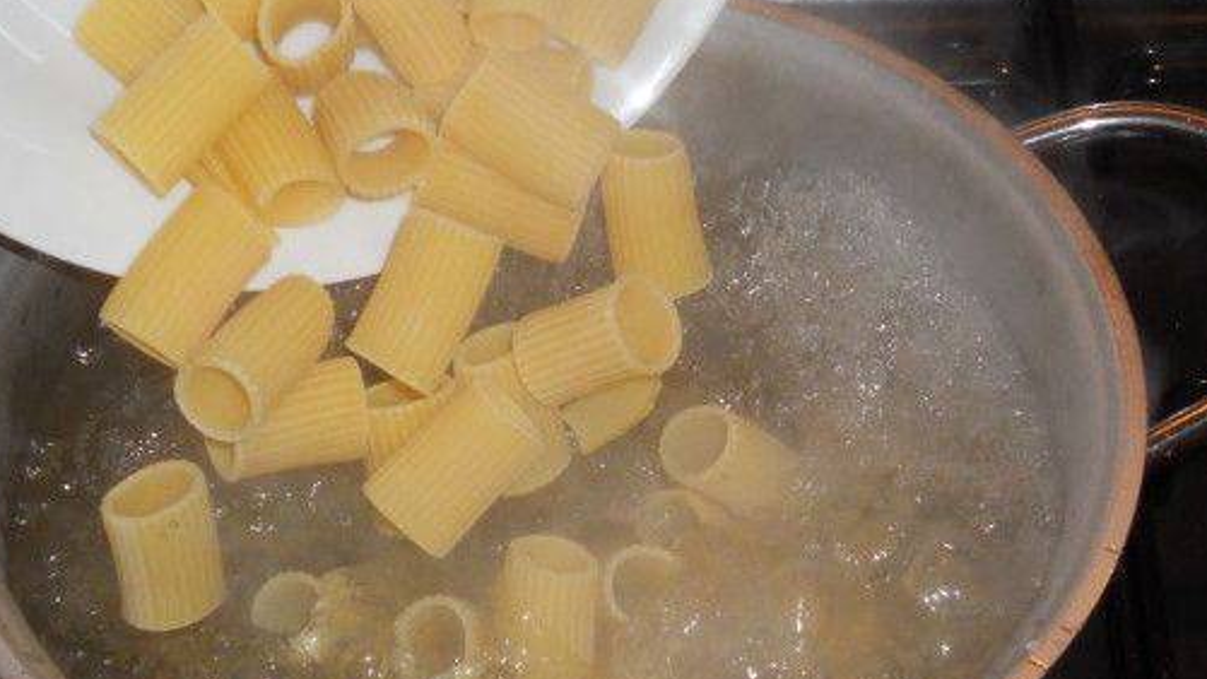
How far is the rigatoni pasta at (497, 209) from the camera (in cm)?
43.1
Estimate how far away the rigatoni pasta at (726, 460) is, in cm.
42.3
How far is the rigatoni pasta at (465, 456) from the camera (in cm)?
41.3
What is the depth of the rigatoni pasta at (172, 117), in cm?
40.8
